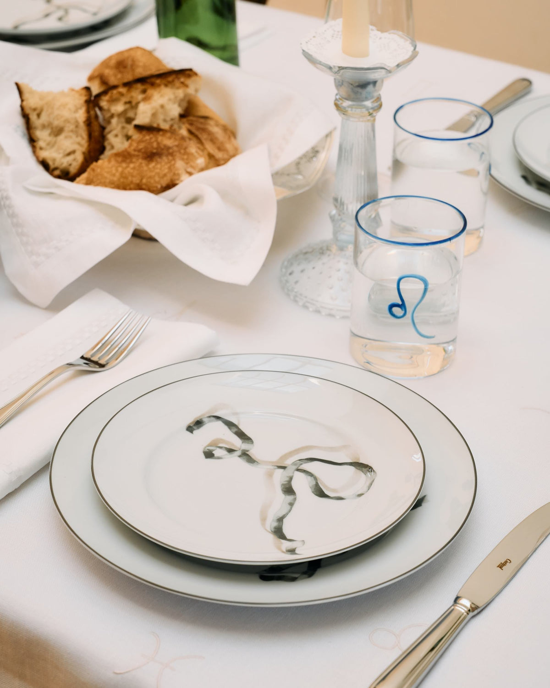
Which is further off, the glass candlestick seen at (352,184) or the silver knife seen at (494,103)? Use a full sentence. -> Comparing the glass candlestick seen at (352,184) with the silver knife seen at (494,103), the object at greater depth is the silver knife.
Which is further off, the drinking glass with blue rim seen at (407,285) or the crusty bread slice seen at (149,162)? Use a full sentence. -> Comparing the drinking glass with blue rim seen at (407,285) with the crusty bread slice seen at (149,162), the object at greater depth is the crusty bread slice.
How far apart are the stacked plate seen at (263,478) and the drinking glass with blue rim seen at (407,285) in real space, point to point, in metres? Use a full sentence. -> As the crow flies, the stacked plate seen at (263,478) to the drinking glass with blue rim seen at (407,285) is 0.172m.
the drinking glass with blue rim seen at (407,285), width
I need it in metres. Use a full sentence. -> For the drinking glass with blue rim seen at (407,285), the width is 0.071m.
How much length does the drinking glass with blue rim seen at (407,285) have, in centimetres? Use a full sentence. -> A ruler laid along the drinking glass with blue rim seen at (407,285) would read about 11.9cm.
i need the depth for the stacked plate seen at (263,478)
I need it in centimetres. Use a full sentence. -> In this image, the depth of the stacked plate seen at (263,478) is roughly 66.8cm.
